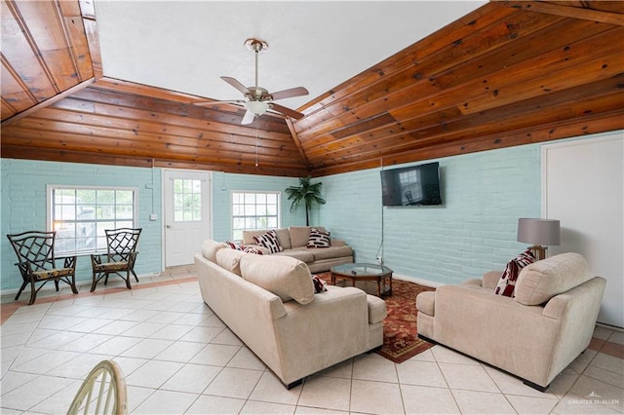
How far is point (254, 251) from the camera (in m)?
3.884
